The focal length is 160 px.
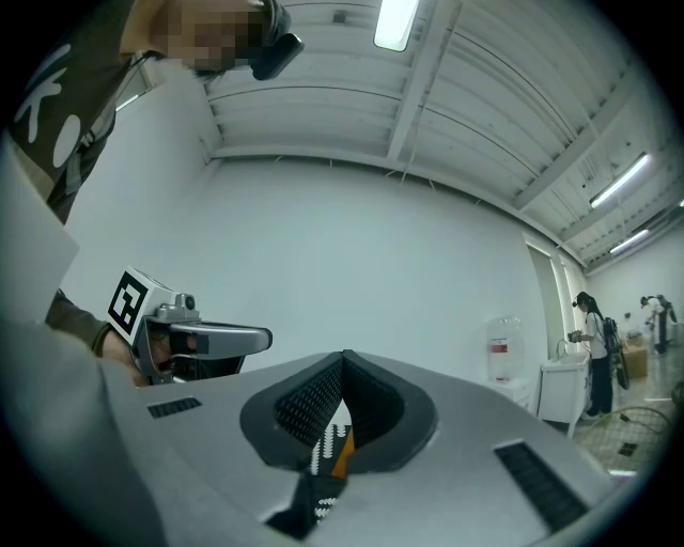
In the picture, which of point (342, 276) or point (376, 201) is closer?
point (342, 276)

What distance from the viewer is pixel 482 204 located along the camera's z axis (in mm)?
1690

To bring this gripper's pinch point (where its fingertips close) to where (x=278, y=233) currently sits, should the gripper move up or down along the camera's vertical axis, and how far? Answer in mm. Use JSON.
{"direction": "up", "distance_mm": 368}

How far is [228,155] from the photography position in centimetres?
135.1

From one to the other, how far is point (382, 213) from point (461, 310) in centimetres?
105.1

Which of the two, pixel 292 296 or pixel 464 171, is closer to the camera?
pixel 292 296

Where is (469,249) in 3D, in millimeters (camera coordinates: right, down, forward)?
(1242, -244, 1338)

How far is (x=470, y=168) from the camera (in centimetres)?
129.9

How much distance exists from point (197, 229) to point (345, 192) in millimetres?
1402

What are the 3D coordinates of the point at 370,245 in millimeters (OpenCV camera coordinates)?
(210, -225, 1226)

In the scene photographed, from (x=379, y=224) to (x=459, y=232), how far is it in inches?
34.54

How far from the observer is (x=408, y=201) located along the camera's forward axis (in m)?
1.491

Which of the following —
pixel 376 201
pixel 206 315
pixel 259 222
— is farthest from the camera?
pixel 376 201

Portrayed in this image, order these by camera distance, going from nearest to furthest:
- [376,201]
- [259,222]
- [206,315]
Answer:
[206,315]
[259,222]
[376,201]

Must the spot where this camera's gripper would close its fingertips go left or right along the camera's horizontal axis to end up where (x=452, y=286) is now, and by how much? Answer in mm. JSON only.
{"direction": "right", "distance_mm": 889}

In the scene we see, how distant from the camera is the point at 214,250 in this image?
41.66 inches

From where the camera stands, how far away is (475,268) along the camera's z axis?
1251 millimetres

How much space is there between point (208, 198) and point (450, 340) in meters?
2.462

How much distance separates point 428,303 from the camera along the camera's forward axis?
108.3cm

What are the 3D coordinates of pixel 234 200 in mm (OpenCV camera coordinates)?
(-1016, -692, 1265)

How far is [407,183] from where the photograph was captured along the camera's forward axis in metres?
1.606

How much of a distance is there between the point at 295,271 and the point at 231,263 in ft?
1.622

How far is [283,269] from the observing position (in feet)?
3.490

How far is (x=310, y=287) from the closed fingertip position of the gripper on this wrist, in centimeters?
95.2

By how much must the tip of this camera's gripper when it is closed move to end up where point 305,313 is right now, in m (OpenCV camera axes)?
(-0.229, 0.191, 0.861)

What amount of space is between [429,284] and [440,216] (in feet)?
2.741

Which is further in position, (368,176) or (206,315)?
(368,176)
